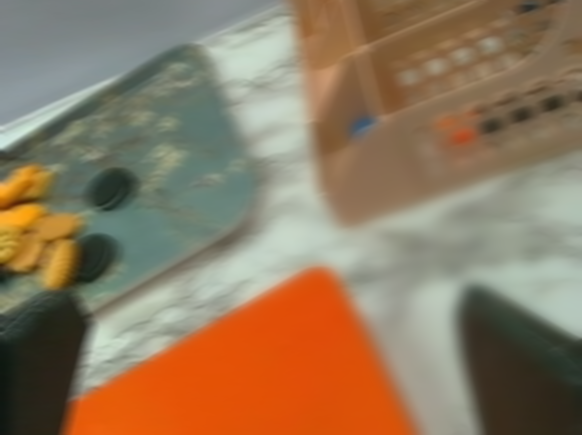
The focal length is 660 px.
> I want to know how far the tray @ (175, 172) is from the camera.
24.8 inches
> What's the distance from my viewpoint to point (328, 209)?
19.4 inches
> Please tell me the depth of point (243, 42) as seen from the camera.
28.6 inches
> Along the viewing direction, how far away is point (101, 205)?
24.8 inches
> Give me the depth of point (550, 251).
16.8 inches
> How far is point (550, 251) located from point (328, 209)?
6.2 inches
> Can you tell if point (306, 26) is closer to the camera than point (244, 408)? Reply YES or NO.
NO
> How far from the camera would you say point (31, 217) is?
25.8 inches
